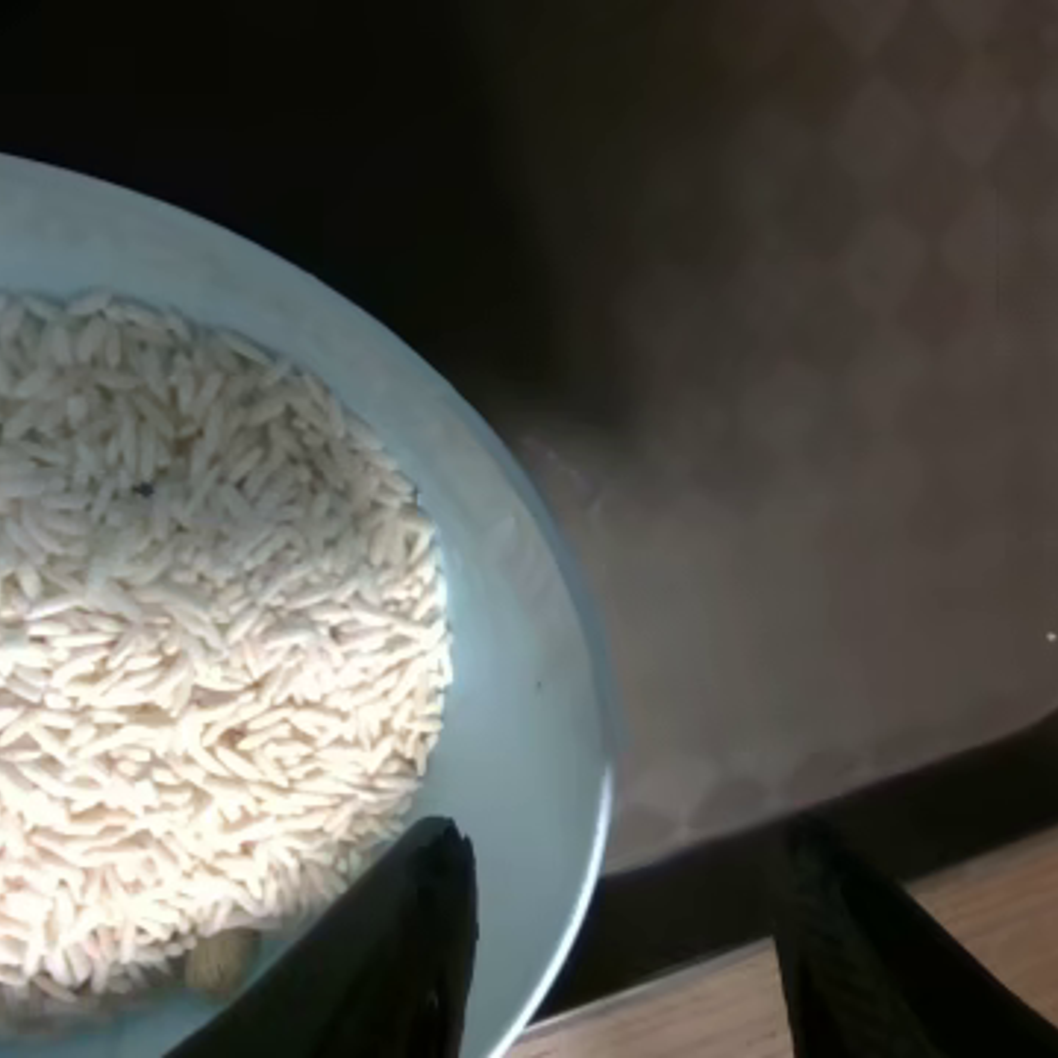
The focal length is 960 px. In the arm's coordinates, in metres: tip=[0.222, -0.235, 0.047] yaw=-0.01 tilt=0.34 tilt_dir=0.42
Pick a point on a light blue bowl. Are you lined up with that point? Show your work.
Light blue bowl: at (545, 677)
Going straight down, the gripper lands at: (556, 767)
Gap right in the picture ~ 0.001 m
Gap up in the picture ~ 0.009 m
Picture right, in the arm's axes = (cos(yaw), sin(yaw)) = (cos(-0.01), sin(-0.01)) = (1.000, -0.010)
Picture up, in the arm's axes = (-sin(yaw), cos(yaw)) = (0.010, 1.000)
Move = gap right * picture right + gap up * picture up = 0.001 * (1.000, -0.010) + 0.009 * (0.010, 1.000) = (0.001, 0.009) m
New position = tip + move = (0.222, -0.235) + (0.001, 0.009) = (0.223, -0.226) m
Length of the move = sqrt(0.001**2 + 0.009**2) = 0.009 m
Lined up (within 0.02 m)? 0.009 < 0.02, so yes
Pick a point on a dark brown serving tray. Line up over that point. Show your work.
Dark brown serving tray: at (900, 442)
Going straight down, the gripper lands at: (556, 767)
Gap right in the picture ~ 0.066 m
Gap up in the picture ~ 0.028 m
Picture right, in the arm's axes = (cos(yaw), sin(yaw)) = (cos(-0.01), sin(-0.01)) = (1.000, -0.010)
Picture up, in the arm's axes = (-sin(yaw), cos(yaw)) = (0.010, 1.000)
Move = gap right * picture right + gap up * picture up = 0.066 * (1.000, -0.010) + 0.028 * (0.010, 1.000) = (0.066, 0.027) m
New position = tip + move = (0.222, -0.235) + (0.066, 0.027) = (0.288, -0.208) m
Length of the move = sqrt(0.066**2 + 0.027**2) = 0.071 m
Lined up already (within 0.02 m)? 0.071 >= 0.02, so no
